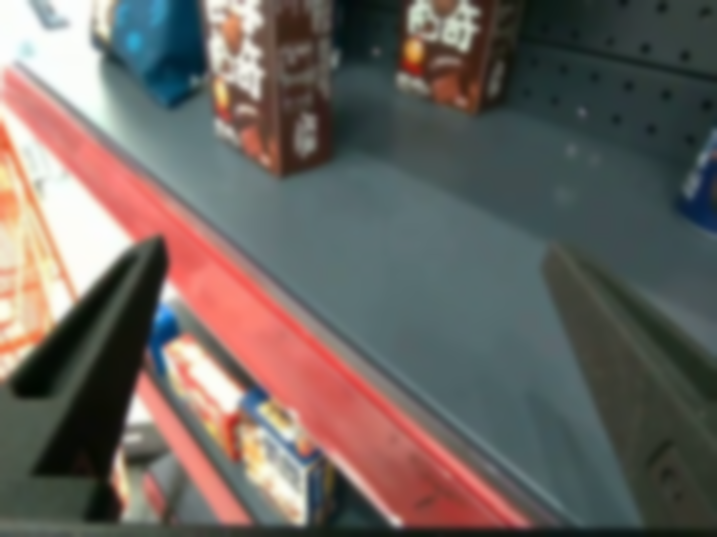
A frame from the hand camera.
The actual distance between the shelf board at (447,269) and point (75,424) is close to 22.2cm.
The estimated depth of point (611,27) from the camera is 38.2cm.
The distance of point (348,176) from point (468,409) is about 19.2cm.
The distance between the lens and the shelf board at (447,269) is 27.4cm.
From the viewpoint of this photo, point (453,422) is 20.0cm away.
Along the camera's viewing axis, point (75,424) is 7.4cm out.
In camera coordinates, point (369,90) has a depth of 47.0cm.
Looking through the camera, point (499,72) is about 43.5cm away.
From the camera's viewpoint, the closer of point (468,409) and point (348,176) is point (468,409).
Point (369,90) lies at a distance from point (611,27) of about 20.0cm.
